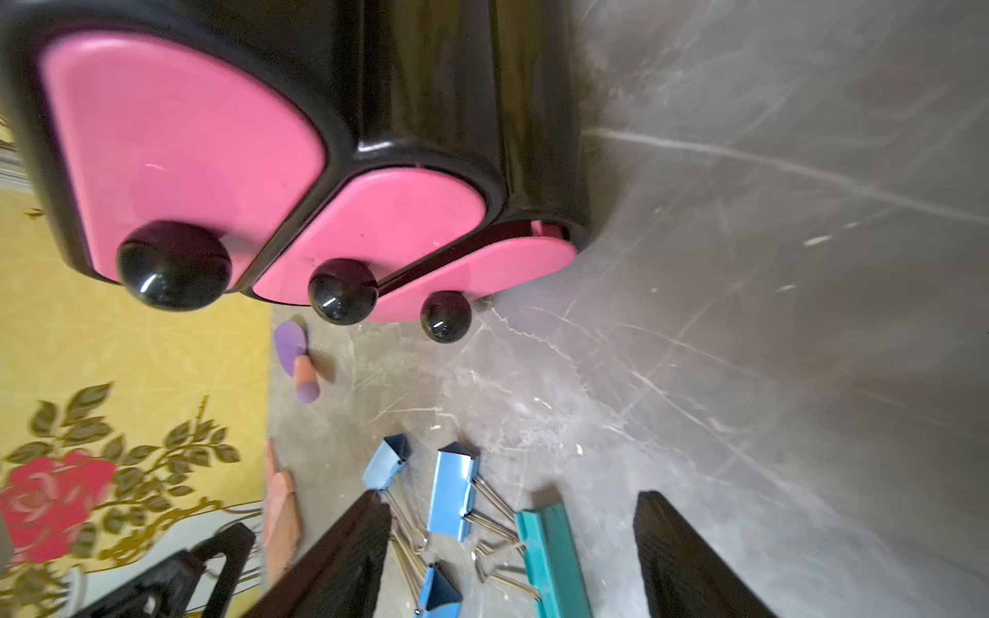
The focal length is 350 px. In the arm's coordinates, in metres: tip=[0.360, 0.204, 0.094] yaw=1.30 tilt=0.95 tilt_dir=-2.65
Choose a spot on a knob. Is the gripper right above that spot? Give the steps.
Knob: at (173, 260)
Spot straight below the gripper: (644, 456)
Offset right in the picture: about -0.085 m
Offset up in the picture: about 0.067 m
Picture right, in the arm's axes = (cos(yaw), sin(yaw)) = (cos(1.30), sin(1.30)) = (0.267, 0.964)
Picture up, in the arm's axes = (-sin(yaw), cos(yaw)) = (-0.964, 0.267)
Move = offset right * picture right + offset up * picture up = -0.085 * (0.267, 0.964) + 0.067 * (-0.964, 0.267) = (-0.087, -0.064) m
Target = tip + move = (0.360, 0.204) + (-0.087, -0.064) = (0.273, 0.140) m
Distance to move = sqrt((-0.087)^2 + (-0.064)^2) = 0.108 m
Lined up (within 0.02 m)? 0.108 >= 0.02, so no
